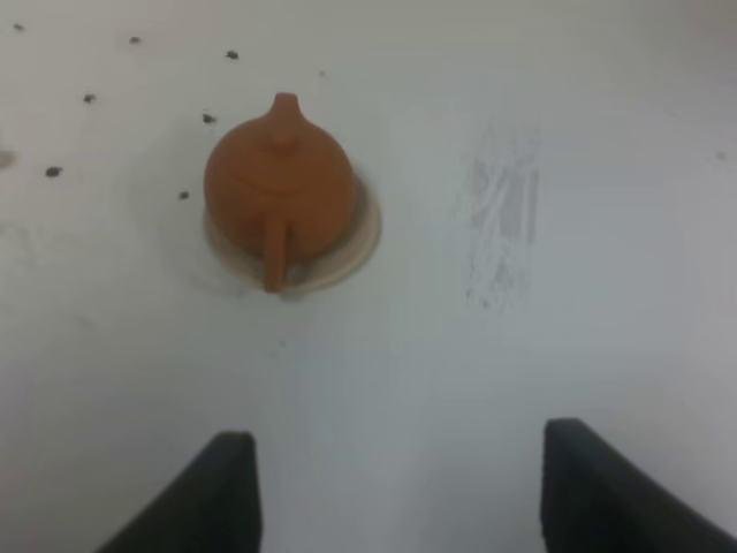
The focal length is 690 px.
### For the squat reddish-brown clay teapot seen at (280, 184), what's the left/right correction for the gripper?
left: 5.1 centimetres

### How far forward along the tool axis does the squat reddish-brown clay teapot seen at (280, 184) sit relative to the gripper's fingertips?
roughly 27.3 centimetres

